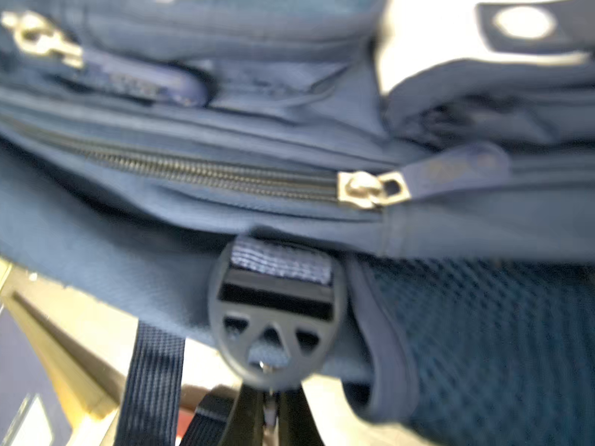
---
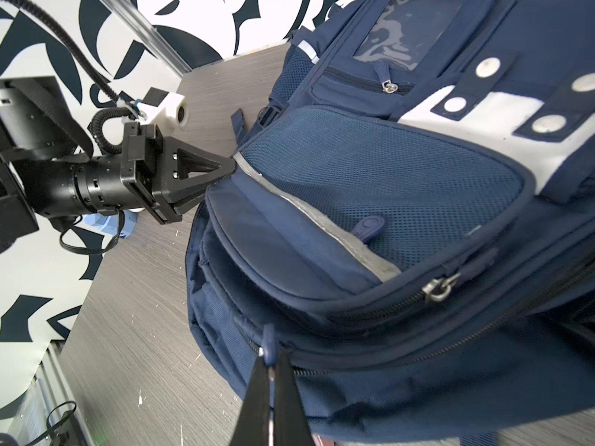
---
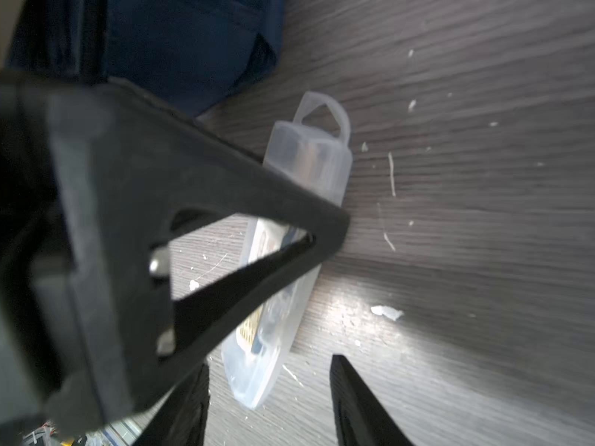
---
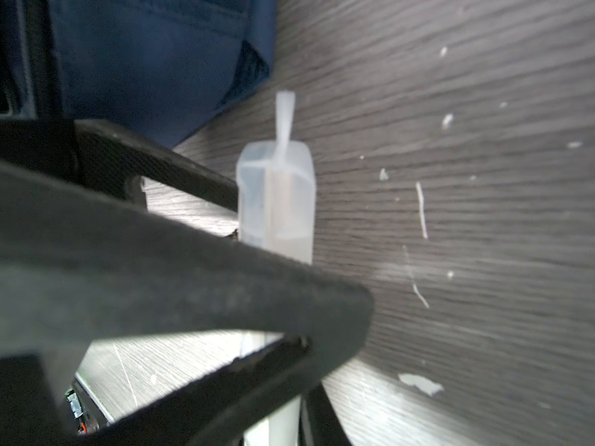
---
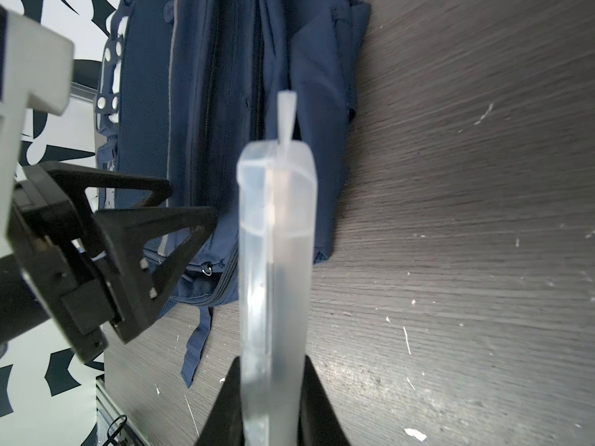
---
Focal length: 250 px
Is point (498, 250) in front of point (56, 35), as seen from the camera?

no

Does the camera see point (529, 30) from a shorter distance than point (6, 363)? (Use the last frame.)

yes

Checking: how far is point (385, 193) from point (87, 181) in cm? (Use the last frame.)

20.1

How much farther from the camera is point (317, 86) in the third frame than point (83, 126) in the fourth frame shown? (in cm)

4.7

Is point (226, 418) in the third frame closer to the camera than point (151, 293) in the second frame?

yes

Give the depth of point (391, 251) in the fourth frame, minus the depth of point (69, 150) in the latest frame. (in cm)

-49.9

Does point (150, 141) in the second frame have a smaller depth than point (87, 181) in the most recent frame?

no

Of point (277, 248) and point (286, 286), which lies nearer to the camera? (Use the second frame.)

point (286, 286)

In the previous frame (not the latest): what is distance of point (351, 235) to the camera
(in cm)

9.4

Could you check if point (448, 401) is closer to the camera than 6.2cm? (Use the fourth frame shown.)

no

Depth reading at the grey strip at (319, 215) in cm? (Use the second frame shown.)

17.0

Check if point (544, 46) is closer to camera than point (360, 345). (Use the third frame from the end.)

yes

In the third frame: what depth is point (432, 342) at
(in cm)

10.8

